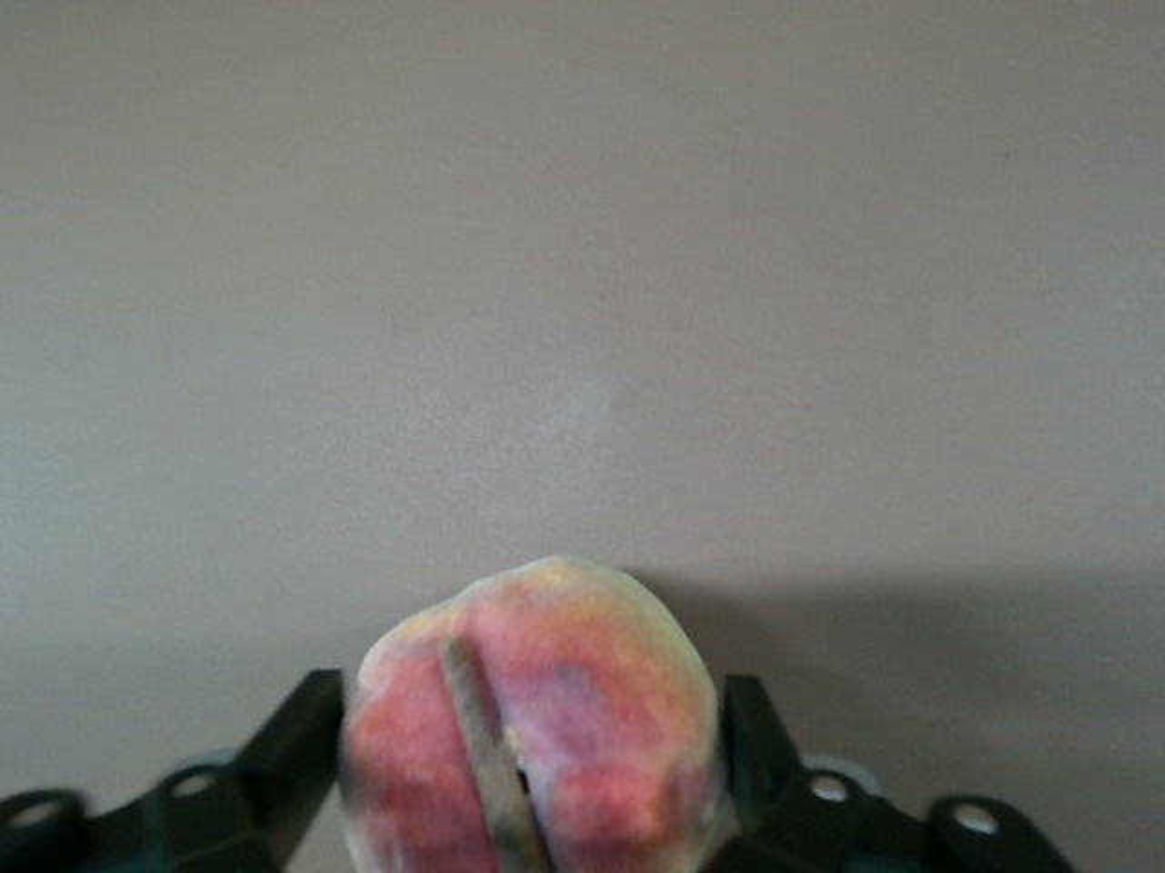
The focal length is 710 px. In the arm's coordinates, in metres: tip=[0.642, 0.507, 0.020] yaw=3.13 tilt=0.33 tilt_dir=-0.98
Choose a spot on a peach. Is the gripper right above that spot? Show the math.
Peach: pixel (596, 681)
Where the gripper would land: (540, 695)
Offset right in the image ≈ 0.020 m
Offset up in the image ≈ 0.009 m
Image right, in the arm's axes = (cos(yaw), sin(yaw)) = (cos(3.13), sin(3.13)) = (-1.000, 0.012)
Image up, in the arm's axes = (-sin(yaw), cos(yaw)) = (-0.012, -1.000)
Move = offset right × image right + offset up × image up = 0.020 × (-1.000, 0.012) + 0.009 × (-0.012, -1.000) = (-0.020, -0.009) m
Goal = tip + move = (0.642, 0.507) + (-0.020, -0.009) = (0.622, 0.498) m
Distance to move = √((-0.020)² + (-0.009)²) = 0.022 m
Lined up (within 0.02 m)? 0.022 ≥ 0.02, so no
